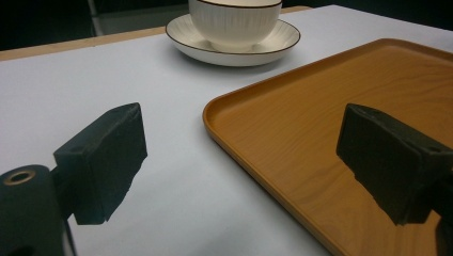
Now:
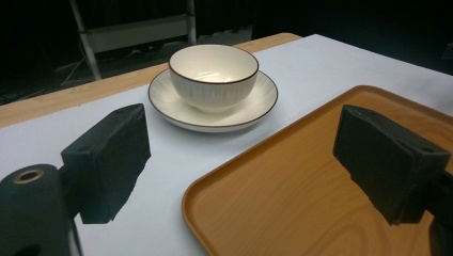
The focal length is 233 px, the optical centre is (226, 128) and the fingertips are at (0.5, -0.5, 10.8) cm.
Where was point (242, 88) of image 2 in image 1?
[265, 20]
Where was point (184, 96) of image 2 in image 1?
[204, 29]
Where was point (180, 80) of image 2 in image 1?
[199, 7]
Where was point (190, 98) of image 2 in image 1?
[211, 29]
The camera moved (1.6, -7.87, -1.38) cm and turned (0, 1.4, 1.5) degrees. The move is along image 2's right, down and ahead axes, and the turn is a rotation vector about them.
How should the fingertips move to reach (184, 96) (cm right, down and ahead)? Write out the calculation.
In image 1: (204, 29)
Lens distortion: small
Without the rotation = (204, 29) rotated by (0, -1.4, -1.5) degrees = (196, 29)
Disparity in y = 29 - 96 = -67 px
Pixels from centre = 29 - 128 = -99 px
Depth = (focal length * move down - pixels from centre * move ahead) / disparity = (233 * (-7.87) - (-99) * (-1.38)) / (-67) = (-1833.71 - 136.62) / (-67) = -1970.33 / (-67) = 29.4 cm
Right of the camera = (x - centre x) * depth / focal length = (184 - 226) * 29.4 / 233 = -5.3 cm
Down from the camera = (y - centre y) * depth / focal length = (96 - 128) * 29.4 / 233 = -4.0 cm
From the fingertips = (right, down, depth) - fingertips = (-5.3, -4.0, 29.4) - (0.5, -0.5, 10.8) = (-5.8, -3.5, 18.6) cm
Between the fingers? no
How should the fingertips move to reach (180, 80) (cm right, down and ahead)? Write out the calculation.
In image 1: (199, 7)
Lens distortion: small
Without the rotation = (199, 7) rotated by (0, -1.4, -1.5) degrees = (190, 7)
Disparity in y = 7 - 80 = -73 px
Pixels from centre = 7 - 128 = -121 px
Depth = (focal length * move down - pixels from centre * move ahead) / disparity = (233 * (-7.87) - (-121) * (-1.38)) / (-73) = (-1833.71 - 166.98) / (-73) = -2000.69 / (-73) = 27.4 cm
Right of the camera = (x - centre x) * depth / focal length = (180 - 226) * 27.4 / 233 = -5.4 cm
Down from the camera = (y - centre y) * depth / focal length = (80 - 128) * 27.4 / 233 = -5.6 cm
From the fingertips = (right, down, depth) - fingertips = (-5.4, -5.6, 27.4) - (0.5, -0.5, 10.8) = (-5.9, -5.1, 16.6) cm
Between the fingers? no
